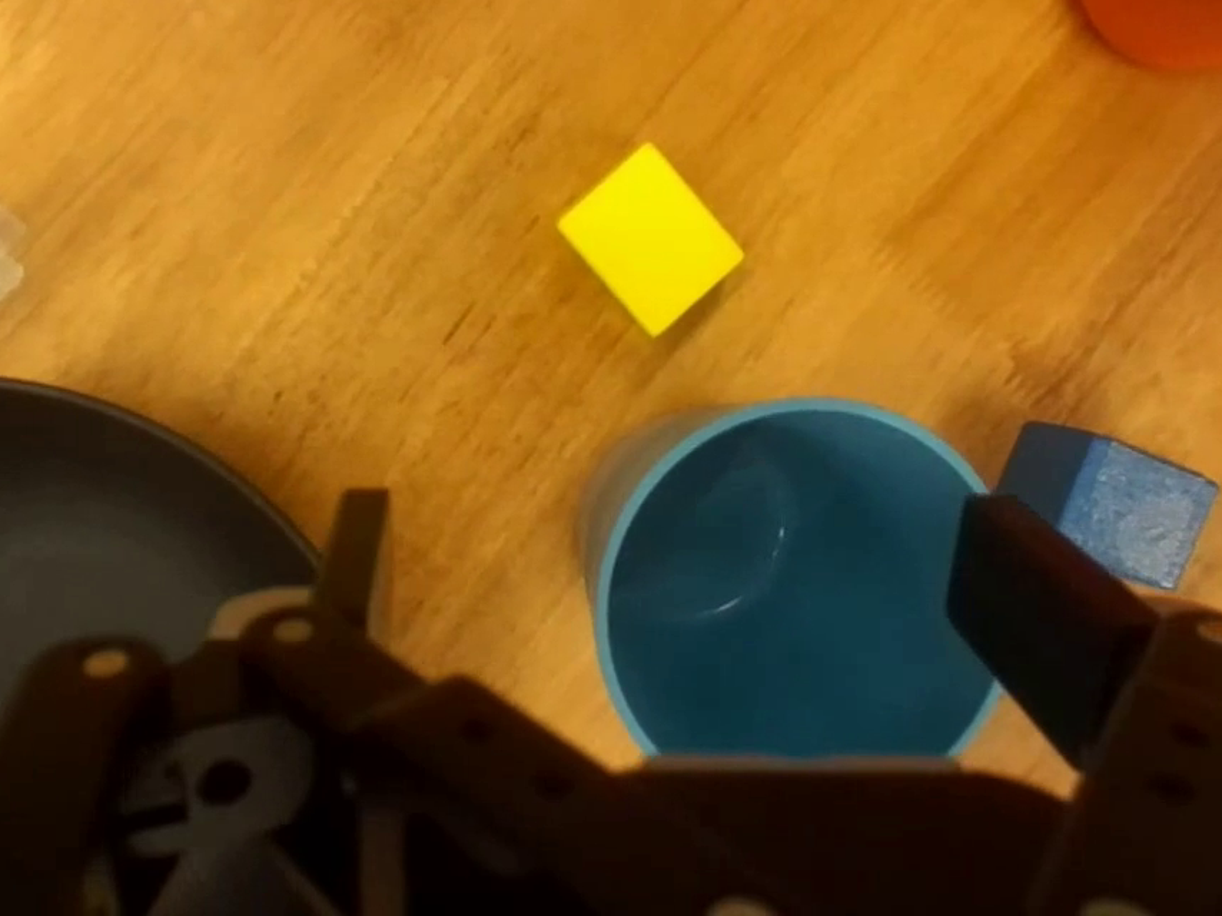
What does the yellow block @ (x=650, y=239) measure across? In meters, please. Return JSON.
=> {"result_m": 0.035}
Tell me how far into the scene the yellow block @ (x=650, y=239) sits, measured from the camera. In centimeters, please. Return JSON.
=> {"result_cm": 23.6}
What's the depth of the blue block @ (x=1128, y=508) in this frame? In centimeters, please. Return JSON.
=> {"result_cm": 24.7}
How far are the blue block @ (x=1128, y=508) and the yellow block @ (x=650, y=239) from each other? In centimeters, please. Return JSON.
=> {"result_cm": 13.1}
